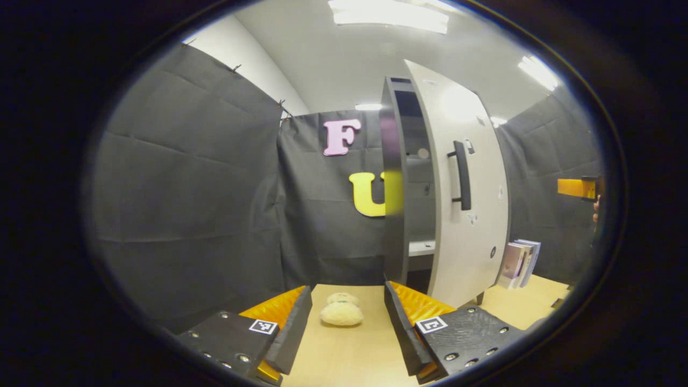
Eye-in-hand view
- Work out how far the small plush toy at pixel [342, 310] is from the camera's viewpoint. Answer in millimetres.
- The depth is 463 millimetres.
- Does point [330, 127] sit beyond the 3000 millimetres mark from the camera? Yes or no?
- No
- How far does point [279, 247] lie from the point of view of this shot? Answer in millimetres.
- Approximately 1065 millimetres.
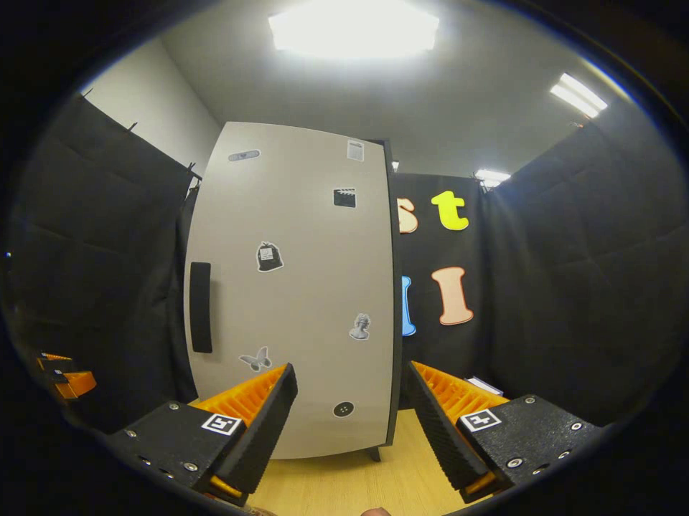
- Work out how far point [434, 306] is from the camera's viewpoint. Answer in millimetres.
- The depth is 874 millimetres.
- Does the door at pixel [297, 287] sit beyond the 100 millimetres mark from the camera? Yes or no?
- Yes
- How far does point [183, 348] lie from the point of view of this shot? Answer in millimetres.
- Approximately 759 millimetres.
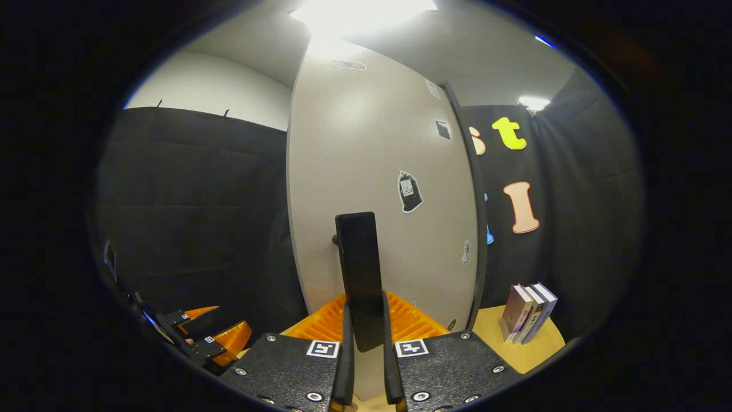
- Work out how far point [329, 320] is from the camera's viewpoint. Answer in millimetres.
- The depth is 84 millimetres.
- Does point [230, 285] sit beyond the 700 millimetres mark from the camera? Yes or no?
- No
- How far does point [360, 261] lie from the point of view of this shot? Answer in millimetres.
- Approximately 107 millimetres.
